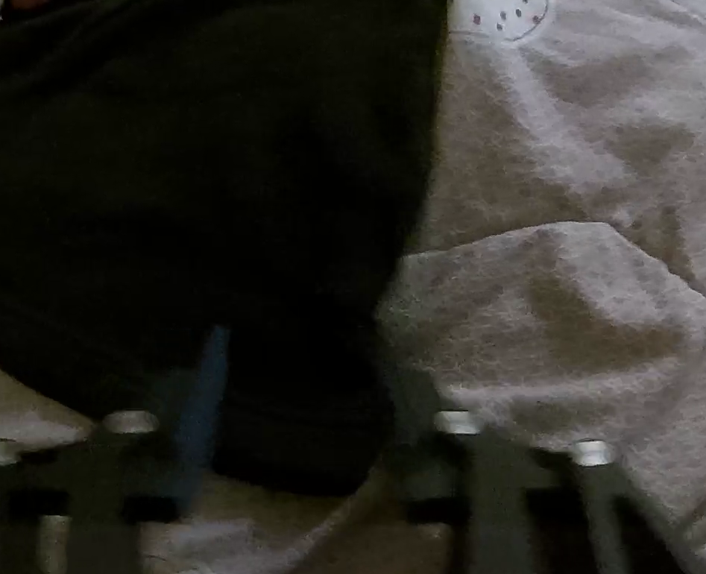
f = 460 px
Input: What's the depth to point (194,118)?
Output: About 0.15 m.
Input: I'm trying to tell which is farther from the camera, point (598,150) or point (228,9).
Output: Point (228,9) sits farther back.
Input: Guess how far point (596,272) is from the lens.
Output: It's roughly 0.11 m from the lens.
Input: Taking 0.13 m as the threshold, is point (386,528) beyond it from the camera? (Y/N)
Output: N.
